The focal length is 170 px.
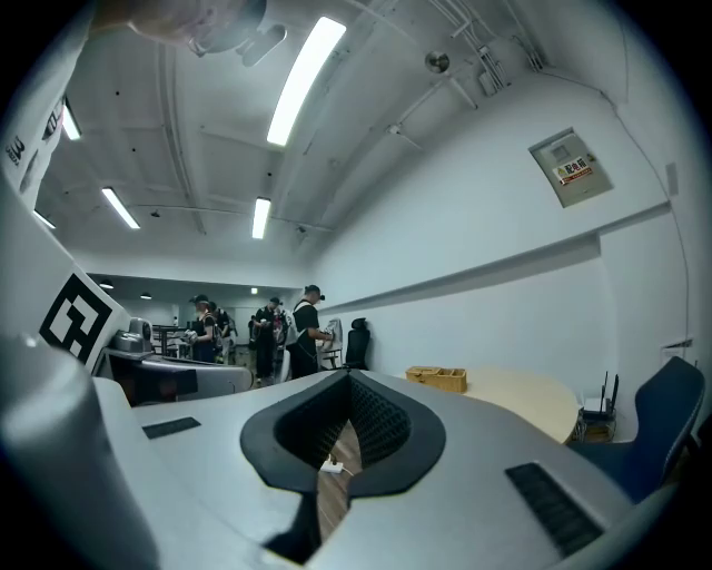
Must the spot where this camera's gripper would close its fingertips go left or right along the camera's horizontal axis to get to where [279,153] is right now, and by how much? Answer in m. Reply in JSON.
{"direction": "left", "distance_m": 1.038}

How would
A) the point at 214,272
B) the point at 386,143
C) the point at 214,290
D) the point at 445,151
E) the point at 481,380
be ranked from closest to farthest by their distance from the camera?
the point at 481,380 → the point at 445,151 → the point at 386,143 → the point at 214,272 → the point at 214,290

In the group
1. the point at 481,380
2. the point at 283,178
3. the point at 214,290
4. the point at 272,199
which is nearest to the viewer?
the point at 481,380

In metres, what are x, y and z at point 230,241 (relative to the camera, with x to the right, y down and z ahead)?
(-3.046, -1.086, 3.520)

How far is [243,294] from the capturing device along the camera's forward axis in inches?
187.66

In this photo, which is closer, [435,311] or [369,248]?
[435,311]

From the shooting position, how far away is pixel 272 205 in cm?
262.9

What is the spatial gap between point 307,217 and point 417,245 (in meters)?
2.402

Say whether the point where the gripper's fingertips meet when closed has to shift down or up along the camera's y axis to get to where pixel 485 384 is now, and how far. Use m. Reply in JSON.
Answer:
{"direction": "down", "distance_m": 0.455}

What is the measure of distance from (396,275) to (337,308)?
5.478 ft

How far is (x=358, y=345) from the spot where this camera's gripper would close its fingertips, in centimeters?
233.1

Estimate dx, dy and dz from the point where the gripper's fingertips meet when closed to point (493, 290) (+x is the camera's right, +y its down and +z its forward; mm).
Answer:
(1149, -13, 1053)

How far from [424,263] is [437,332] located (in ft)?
2.327

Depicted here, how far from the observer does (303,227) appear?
2.948 m

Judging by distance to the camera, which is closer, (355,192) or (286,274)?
(355,192)

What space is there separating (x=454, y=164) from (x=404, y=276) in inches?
50.34

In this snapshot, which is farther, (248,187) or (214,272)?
(214,272)

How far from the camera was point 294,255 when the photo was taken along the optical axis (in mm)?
4181

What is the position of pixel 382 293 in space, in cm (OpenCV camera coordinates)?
(34.2, 10.3, 209.1)

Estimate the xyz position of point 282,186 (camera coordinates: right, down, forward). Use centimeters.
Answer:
(-112.3, -152.3, 226.0)

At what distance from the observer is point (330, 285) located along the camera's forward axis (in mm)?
3220

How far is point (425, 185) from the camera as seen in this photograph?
1.581m

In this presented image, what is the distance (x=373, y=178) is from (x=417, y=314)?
1943mm

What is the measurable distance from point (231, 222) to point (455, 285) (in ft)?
13.771

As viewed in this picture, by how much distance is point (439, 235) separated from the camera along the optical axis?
1.465 m

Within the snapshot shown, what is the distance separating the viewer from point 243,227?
3.314 metres

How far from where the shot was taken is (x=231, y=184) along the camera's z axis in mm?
2190
